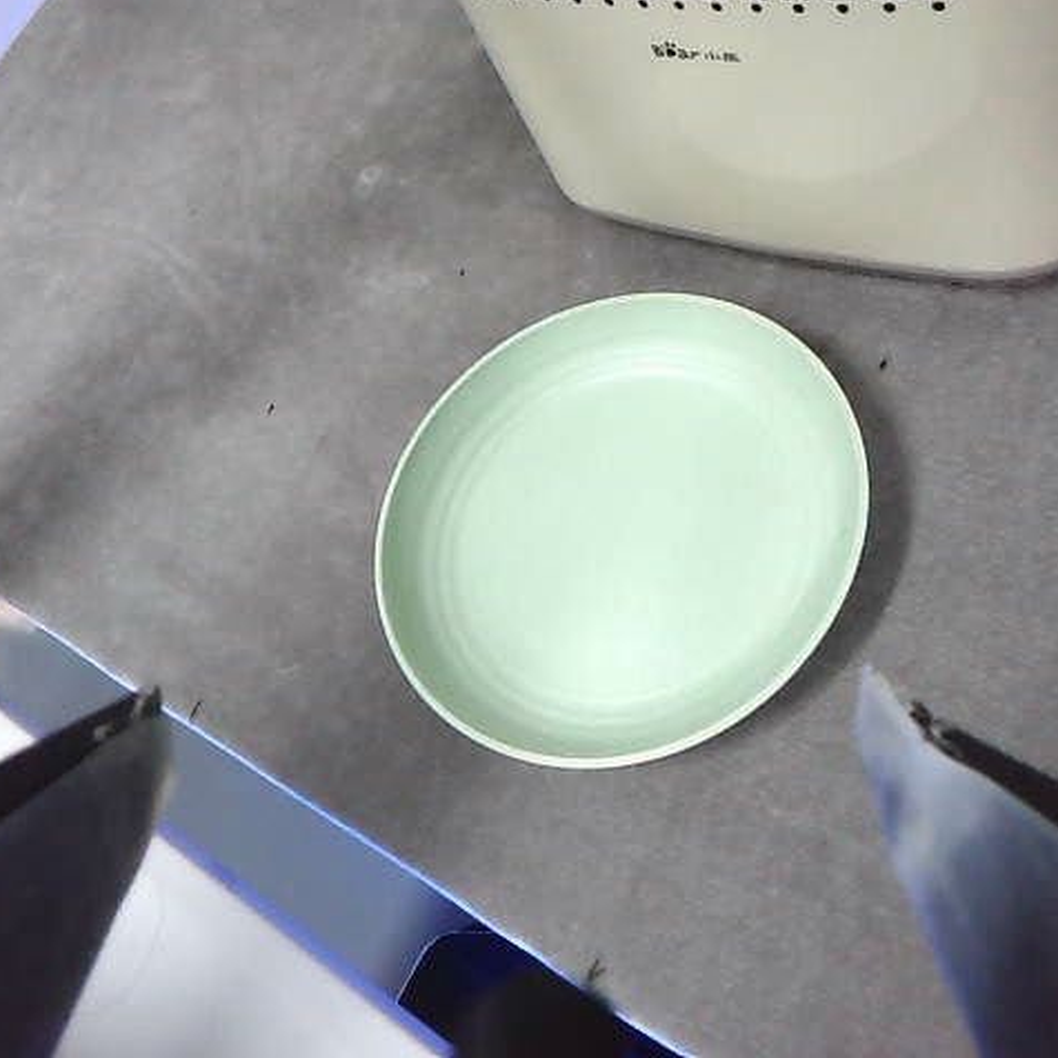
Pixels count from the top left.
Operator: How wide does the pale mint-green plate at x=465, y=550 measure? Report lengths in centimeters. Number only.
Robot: 19.9
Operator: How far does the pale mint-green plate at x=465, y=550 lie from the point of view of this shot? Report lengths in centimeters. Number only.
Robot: 42.7
